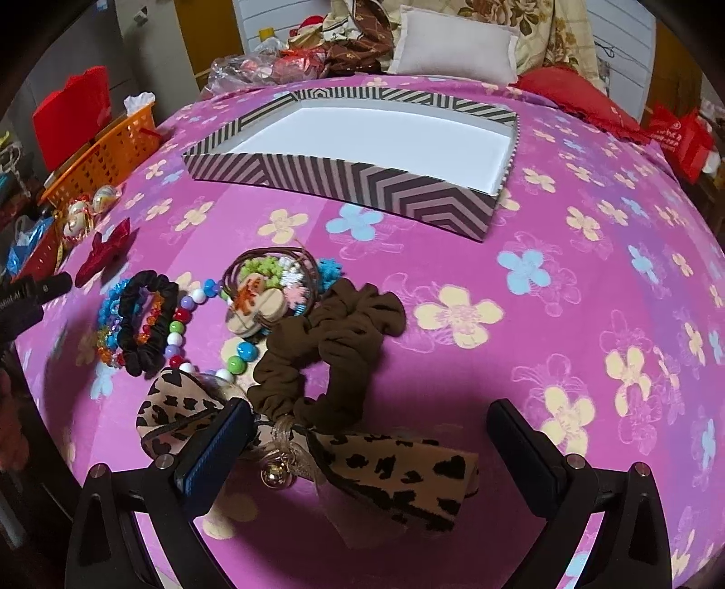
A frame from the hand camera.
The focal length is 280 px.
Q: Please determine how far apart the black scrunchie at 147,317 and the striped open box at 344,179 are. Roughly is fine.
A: approx. 163 millimetres
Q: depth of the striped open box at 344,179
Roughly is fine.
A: approx. 172 millimetres
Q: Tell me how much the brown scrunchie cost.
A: The photo can't show what the brown scrunchie cost.
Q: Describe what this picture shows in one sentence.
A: Black gripper fingers reach over a purple floral tablecloth holding scrunchies, beaded bands and a leopard-print bow, with an open striped box behind them.
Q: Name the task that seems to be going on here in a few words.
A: Sorting hair accessories into a box.
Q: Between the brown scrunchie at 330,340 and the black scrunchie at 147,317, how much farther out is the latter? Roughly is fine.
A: approx. 31 millimetres
